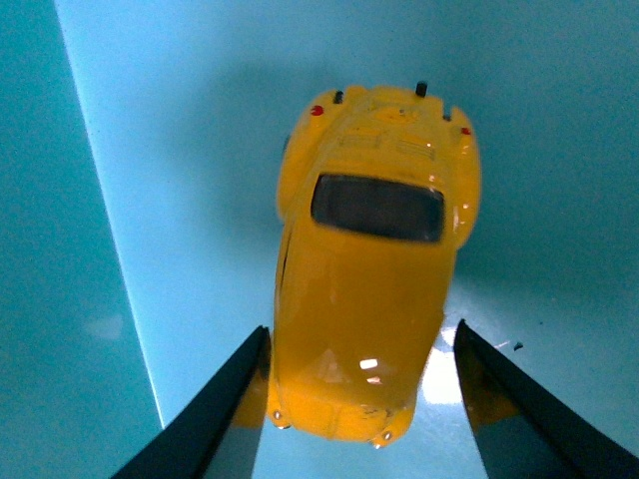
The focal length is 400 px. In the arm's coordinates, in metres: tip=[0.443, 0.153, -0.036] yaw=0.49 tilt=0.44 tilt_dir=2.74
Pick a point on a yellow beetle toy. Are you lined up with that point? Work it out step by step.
Yellow beetle toy: pixel (369, 290)
Where the gripper would land: (354, 329)
Offset right in the image ≈ 0.006 m
Offset up in the image ≈ 0.015 m
Image right, in the arm's axes = (cos(yaw), sin(yaw)) = (cos(0.49), sin(0.49)) = (0.882, 0.471)
Image up, in the arm's axes = (-sin(yaw), cos(yaw)) = (-0.471, 0.882)
Move = offset right * image right + offset up * image up = 0.006 * (0.882, 0.471) + 0.015 * (-0.471, 0.882) = (-0.002, 0.016) m
New position = tip + move = (0.443, 0.153) + (-0.002, 0.016) = (0.441, 0.169) m
Distance to move = sqrt((-0.002)^2 + 0.016^2) = 0.016 m
Lined up (within 0.02 m)? 0.016 < 0.02, so yes
